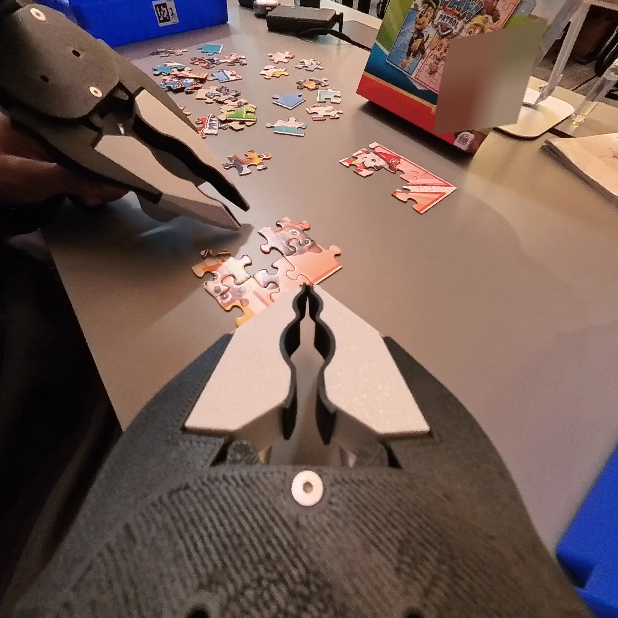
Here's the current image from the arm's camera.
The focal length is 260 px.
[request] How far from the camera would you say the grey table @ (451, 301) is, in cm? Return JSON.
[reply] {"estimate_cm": 20.7}
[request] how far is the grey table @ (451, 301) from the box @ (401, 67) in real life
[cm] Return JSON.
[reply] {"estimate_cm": 30.6}
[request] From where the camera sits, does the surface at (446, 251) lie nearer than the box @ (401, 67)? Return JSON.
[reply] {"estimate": true}
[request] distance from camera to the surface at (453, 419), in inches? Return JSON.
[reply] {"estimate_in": 2.6}
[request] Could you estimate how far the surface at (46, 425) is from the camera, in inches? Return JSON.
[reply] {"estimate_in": 7.4}
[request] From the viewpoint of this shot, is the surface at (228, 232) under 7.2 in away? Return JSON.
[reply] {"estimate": false}
